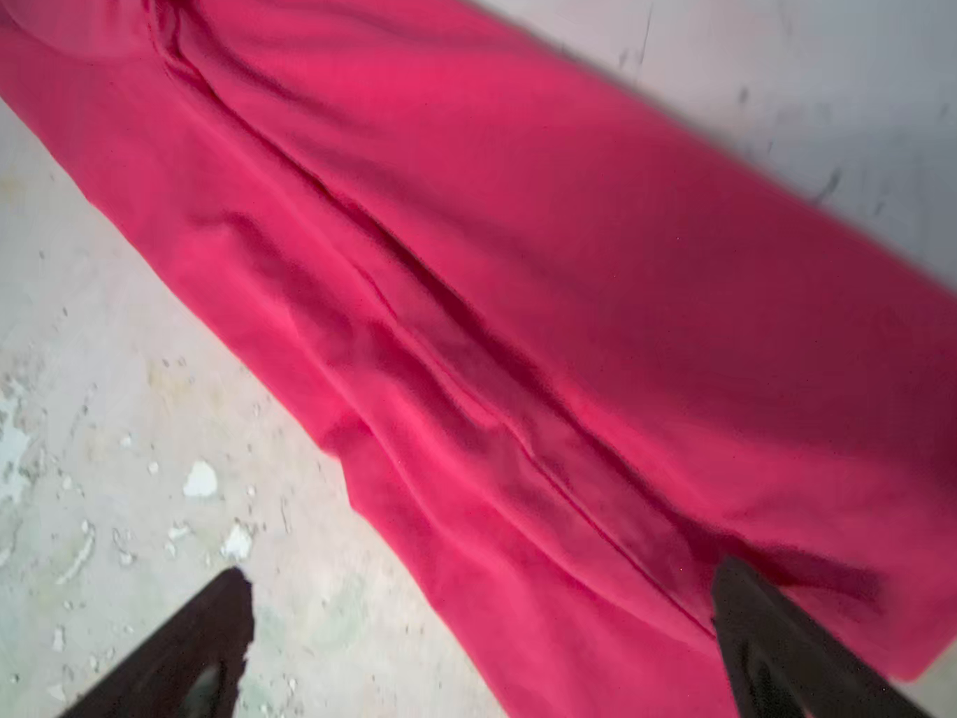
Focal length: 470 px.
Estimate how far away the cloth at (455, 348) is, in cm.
18.6
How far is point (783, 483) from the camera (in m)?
0.155
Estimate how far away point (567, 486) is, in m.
0.175
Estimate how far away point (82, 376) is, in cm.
26.5
